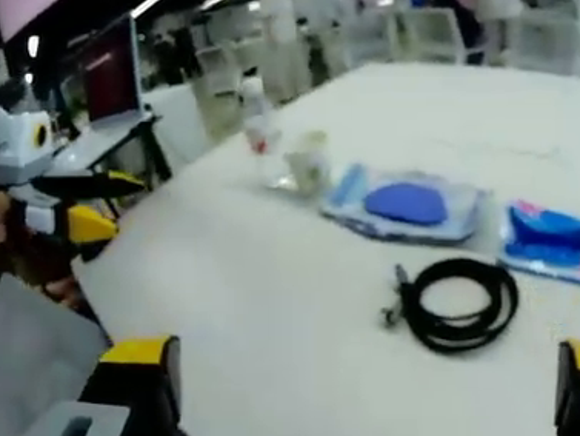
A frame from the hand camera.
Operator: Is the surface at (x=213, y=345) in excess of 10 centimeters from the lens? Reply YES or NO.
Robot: YES.
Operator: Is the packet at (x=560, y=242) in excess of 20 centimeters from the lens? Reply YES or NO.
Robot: YES.
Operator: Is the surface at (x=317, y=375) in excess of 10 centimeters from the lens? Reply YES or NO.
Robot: YES.
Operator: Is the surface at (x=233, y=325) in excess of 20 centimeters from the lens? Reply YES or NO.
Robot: YES.
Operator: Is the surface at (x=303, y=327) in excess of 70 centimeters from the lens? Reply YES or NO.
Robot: NO.
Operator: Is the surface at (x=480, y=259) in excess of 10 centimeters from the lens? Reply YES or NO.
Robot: YES.
